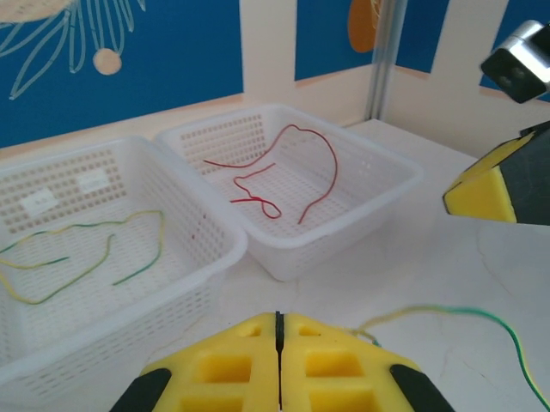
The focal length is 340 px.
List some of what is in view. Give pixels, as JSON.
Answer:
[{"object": "yellow-green strand", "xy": [447, 311]}]

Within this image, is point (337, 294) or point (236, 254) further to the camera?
point (337, 294)

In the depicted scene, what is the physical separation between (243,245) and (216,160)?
0.32 m

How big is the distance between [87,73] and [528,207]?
0.53 meters

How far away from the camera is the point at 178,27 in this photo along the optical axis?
1.692 ft

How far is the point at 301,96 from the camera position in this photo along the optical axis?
734mm

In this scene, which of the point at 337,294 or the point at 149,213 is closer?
the point at 337,294

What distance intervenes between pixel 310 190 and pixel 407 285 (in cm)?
23.1

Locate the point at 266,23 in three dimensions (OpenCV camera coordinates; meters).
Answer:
(-0.016, -0.327, 0.603)

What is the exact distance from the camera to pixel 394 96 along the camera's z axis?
0.85m

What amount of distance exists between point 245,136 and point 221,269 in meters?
0.38

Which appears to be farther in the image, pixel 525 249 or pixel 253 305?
pixel 525 249

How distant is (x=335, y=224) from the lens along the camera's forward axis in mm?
355

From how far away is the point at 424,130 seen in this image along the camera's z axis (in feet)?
2.67

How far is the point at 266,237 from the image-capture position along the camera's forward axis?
1.102 ft

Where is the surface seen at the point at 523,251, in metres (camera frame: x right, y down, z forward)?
(0.347, 0.065, 0.468)

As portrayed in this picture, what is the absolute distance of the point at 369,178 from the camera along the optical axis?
513mm

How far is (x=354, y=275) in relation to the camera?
432mm
